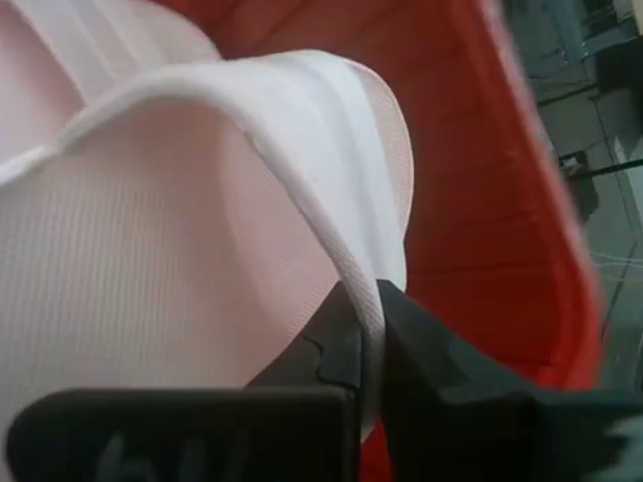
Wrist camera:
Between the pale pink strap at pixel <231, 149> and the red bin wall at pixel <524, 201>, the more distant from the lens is the red bin wall.
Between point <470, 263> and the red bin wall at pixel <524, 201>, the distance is 60 mm.
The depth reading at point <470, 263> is 288 mm.
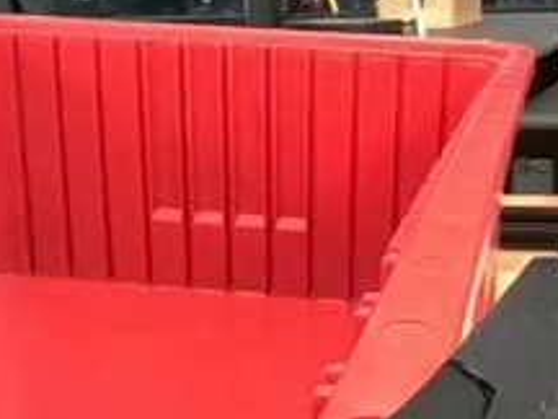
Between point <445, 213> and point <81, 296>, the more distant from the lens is point <81, 296>.
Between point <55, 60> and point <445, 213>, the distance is 517 mm.
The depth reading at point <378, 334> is 153 mm.
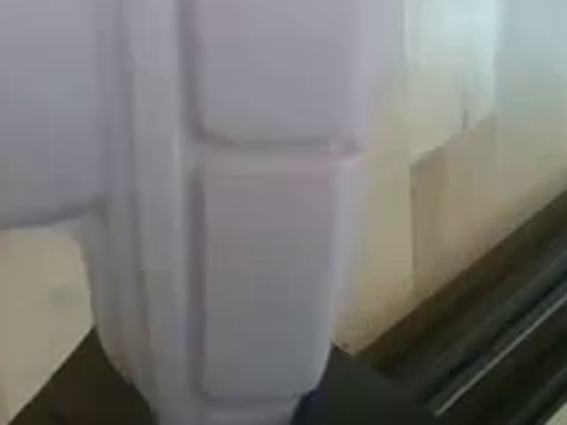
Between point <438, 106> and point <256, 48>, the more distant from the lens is point <438, 106>.
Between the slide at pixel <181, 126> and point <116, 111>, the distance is 5 mm.
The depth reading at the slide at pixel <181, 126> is 66 mm.
